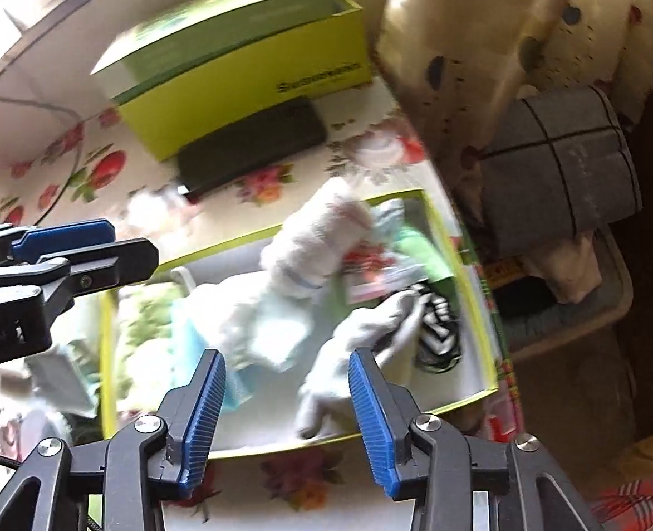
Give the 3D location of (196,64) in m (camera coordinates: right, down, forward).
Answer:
(-0.119, -0.196, 0.273)

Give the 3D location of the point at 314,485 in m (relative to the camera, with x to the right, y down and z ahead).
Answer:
(-0.004, 0.151, 0.202)

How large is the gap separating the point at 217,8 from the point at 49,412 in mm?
396

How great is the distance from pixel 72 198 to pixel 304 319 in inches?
15.57

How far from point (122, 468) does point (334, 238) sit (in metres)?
0.17

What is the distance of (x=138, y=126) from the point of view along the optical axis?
308 mm

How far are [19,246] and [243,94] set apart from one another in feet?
0.90

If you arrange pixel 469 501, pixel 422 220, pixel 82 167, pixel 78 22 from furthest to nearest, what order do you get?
pixel 82 167, pixel 78 22, pixel 422 220, pixel 469 501

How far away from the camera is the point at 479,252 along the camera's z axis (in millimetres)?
536

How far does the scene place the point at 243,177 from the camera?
0.32 metres

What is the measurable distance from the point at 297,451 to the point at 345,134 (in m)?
0.28

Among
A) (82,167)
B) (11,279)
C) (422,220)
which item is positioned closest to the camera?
(11,279)

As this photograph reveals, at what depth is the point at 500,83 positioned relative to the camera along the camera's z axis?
0.986 feet

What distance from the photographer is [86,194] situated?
375 mm

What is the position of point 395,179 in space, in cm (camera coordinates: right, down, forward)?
(6.2, -7.5, 29.2)

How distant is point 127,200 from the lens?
34.9 cm

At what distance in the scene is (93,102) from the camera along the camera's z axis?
417mm

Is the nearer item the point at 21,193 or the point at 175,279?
the point at 175,279

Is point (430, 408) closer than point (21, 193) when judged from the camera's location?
Yes

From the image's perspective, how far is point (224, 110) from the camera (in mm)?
333

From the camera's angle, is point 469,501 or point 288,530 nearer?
point 469,501

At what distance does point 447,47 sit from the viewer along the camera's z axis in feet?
0.97

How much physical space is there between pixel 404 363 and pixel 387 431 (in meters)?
0.11
